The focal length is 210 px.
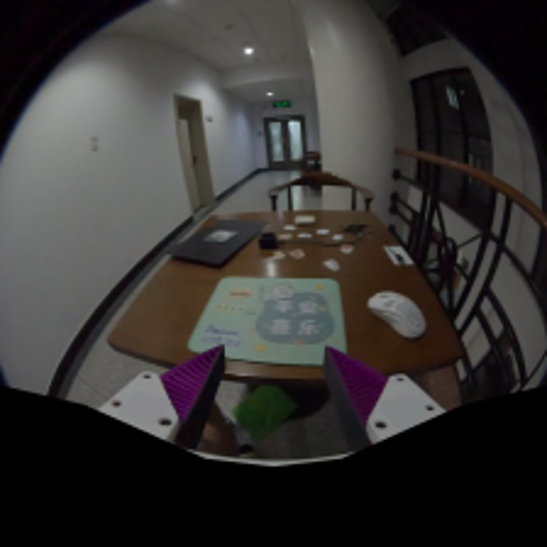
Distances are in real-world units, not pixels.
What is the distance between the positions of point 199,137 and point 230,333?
12.483 feet

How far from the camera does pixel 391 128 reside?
1123mm

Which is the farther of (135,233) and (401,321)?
(135,233)

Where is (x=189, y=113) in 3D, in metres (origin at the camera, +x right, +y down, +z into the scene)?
(-1.469, -2.763, 2.692)

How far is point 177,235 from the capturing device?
2.74 meters

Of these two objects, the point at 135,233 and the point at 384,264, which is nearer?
the point at 384,264

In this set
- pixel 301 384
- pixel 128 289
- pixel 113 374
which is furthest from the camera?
pixel 128 289

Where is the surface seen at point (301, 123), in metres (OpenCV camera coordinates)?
(0.853, -4.609, 5.370)

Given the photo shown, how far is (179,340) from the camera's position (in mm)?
344

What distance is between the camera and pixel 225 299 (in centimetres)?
43.3

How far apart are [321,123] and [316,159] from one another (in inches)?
102.53

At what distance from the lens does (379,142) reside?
1.22 m

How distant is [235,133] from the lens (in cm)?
441.0

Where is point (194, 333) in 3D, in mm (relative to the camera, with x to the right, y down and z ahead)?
(-145, 110, 358)

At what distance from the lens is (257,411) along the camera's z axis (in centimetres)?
79.7

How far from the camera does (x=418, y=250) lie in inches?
44.41

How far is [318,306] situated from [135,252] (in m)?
2.22

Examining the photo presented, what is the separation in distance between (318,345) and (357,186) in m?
1.26

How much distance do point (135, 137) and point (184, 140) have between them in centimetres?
146.9

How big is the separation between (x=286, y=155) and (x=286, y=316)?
6897 millimetres

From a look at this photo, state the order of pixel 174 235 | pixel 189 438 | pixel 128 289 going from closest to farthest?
pixel 189 438 < pixel 128 289 < pixel 174 235

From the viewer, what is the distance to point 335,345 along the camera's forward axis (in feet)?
1.04

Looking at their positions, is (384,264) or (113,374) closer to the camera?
(384,264)
